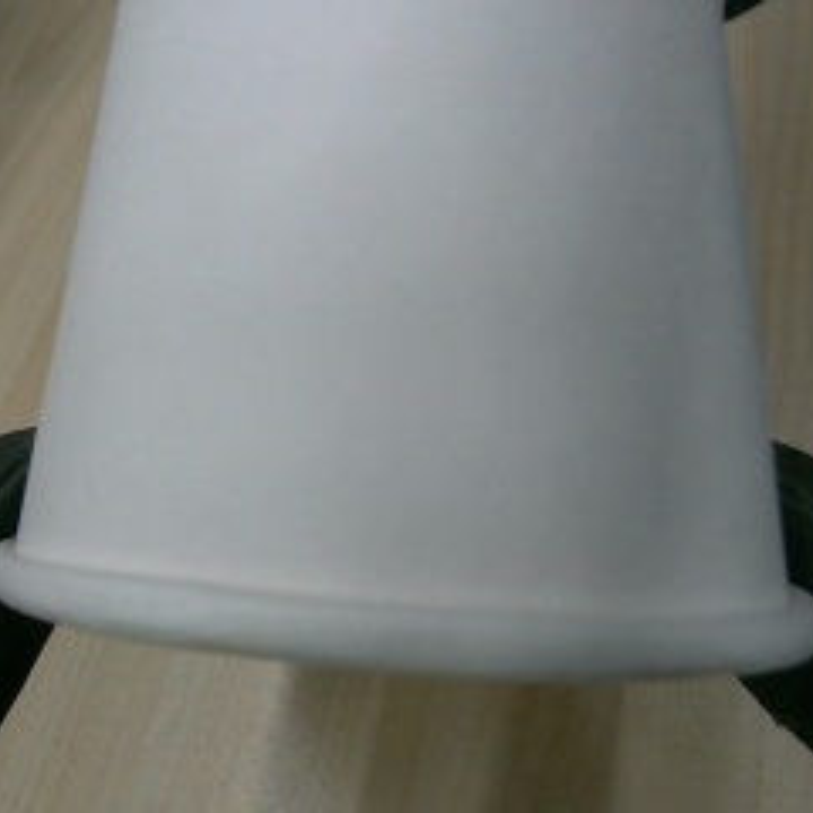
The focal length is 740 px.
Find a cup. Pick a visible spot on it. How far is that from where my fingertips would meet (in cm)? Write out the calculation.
Where the fingertips would meet: pixel (375, 448), depth ≈ 11.2 cm
Cup: pixel (404, 357), depth ≈ 5.4 cm
Forward = object depth - fingertip depth = 5.4 - 11.2 = -5.8 cm
Right of the fingertips ≈ -0.3 cm
Down from the fingertips ≈ -1.0 cm
Total distance = sqrt(forward^2 + right^2 + down^2) = sqrt((-5.8)^2 + (-0.3)^2 + (-1.0)^2) = 5.9 cm
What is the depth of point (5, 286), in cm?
21.1
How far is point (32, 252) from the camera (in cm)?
21.5
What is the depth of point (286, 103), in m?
0.057
